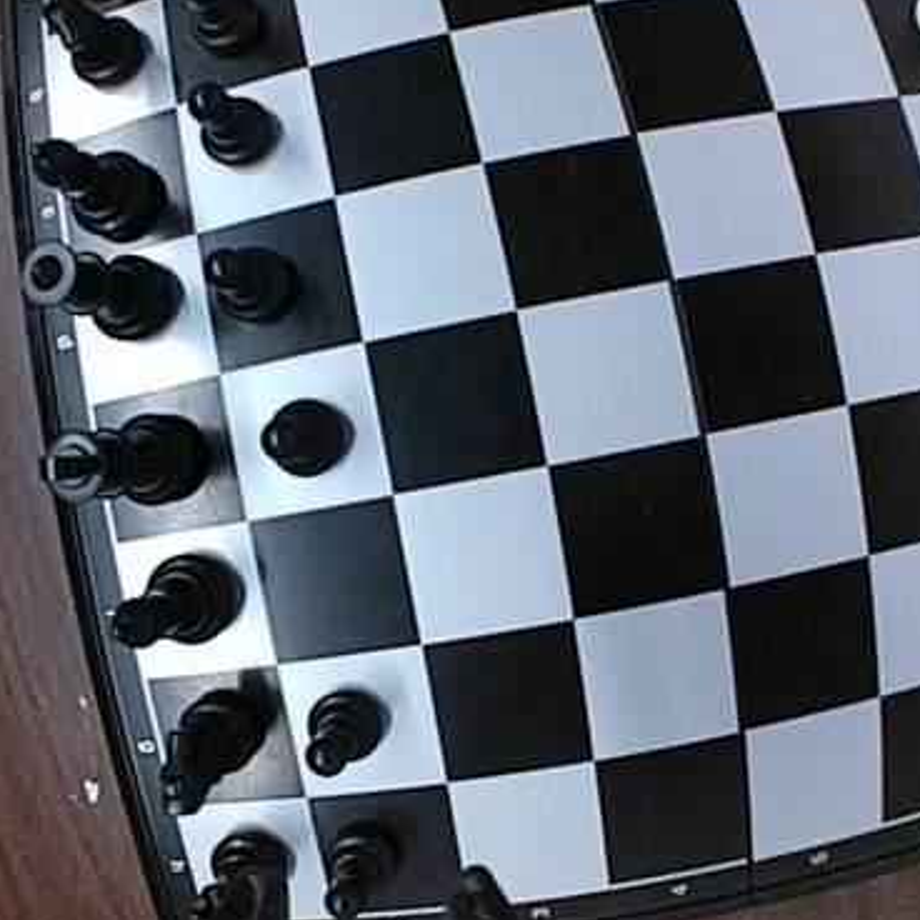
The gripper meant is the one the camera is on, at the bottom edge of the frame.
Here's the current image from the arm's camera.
(1) How big is the gap between the gripper tips and the board near (673, 528)? Round it. Reply in plain English.
Solution: 10 centimetres from the fingertips.
(2) Which horizontal and vertical shift centers the end effector on the toppled black pawn near (233, 123)? Round it. Reply in plain English.
Solution: Move 3 centimetres to the left and 8 centimetres up.
(3) Where along the depth axis is the toppled black pawn near (233, 123), counting from the camera? Round it. Reply in plain English.
Solution: 17 centimetres, roughly.
